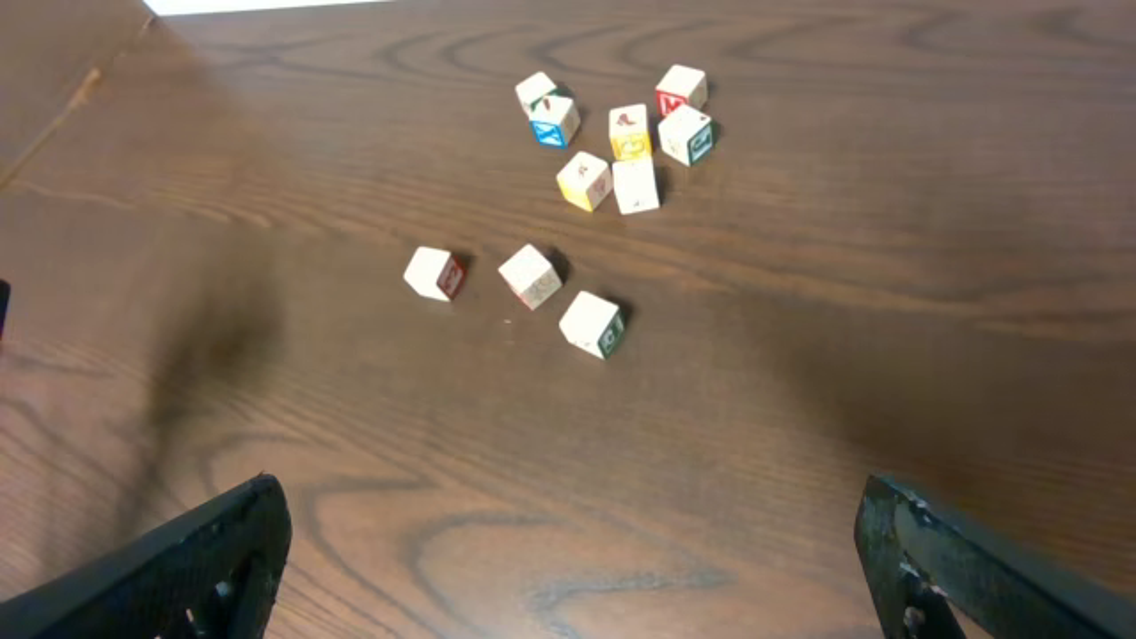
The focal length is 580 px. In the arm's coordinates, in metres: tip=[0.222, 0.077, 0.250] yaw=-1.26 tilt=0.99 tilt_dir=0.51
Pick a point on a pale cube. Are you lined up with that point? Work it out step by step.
Pale cube: pixel (590, 322)
Going straight down, the gripper lands at: (701, 616)
Offset right in the picture ≈ -0.049 m
Offset up in the picture ≈ 0.173 m
Picture right, in the arm's axes = (cos(yaw), sin(yaw)) = (cos(-1.26), sin(-1.26)) = (0.306, -0.952)
Picture up, in the arm's axes = (-sin(yaw), cos(yaw)) = (0.952, 0.306)
Move = offset right · picture right + offset up · picture up = -0.049 · (0.306, -0.952) + 0.173 · (0.952, 0.306) = (0.150, 0.100) m
Target = tip + move = (0.222, 0.077) + (0.150, 0.100) = (0.372, 0.177) m
Length of the move = √(0.150² + 0.100²) = 0.180 m
Lined up (within 0.02 m)? 0.180 ≥ 0.02, so no
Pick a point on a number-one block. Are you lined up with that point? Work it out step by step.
Number-one block: pixel (435, 274)
Going straight down, the gripper lands at: (701, 616)
Offset right in the picture ≈ -0.168 m
Offset up in the picture ≈ 0.232 m
Picture right, in the arm's axes = (cos(yaw), sin(yaw)) = (cos(-1.26), sin(-1.26)) = (0.306, -0.952)
Picture up, in the arm's axes = (-sin(yaw), cos(yaw)) = (0.952, 0.306)
Move = offset right · picture right + offset up · picture up = -0.168 · (0.306, -0.952) + 0.232 · (0.952, 0.306) = (0.169, 0.231) m
Target = tip + move = (0.222, 0.077) + (0.169, 0.231) = (0.391, 0.308) m
Length of the move = √(0.169² + 0.231²) = 0.286 m
Lined up (within 0.02 m)? 0.286 ≥ 0.02, so no
